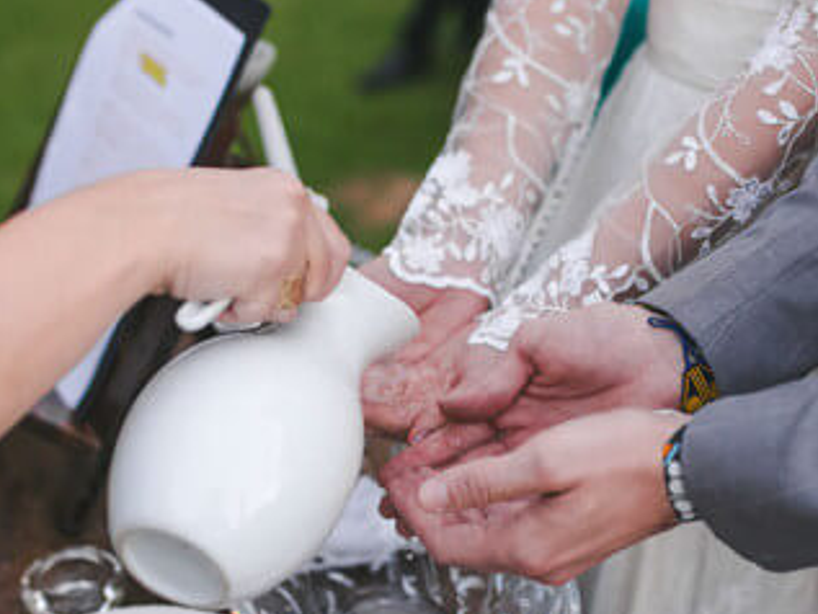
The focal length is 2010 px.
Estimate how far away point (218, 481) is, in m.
1.157
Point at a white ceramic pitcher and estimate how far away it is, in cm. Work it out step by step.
Position in the image: (249, 450)
Edge pixels: (143, 581), (378, 287)
Apparent size = √((378 − 143)² + (581 − 287)²) = 376 px
True size ≈ 22.1 cm
Depth = focal length × true size ÷ apparent size = 2010 × 22.1 ÷ 376 = 118.1 cm
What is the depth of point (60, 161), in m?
1.693
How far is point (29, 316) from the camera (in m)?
1.089
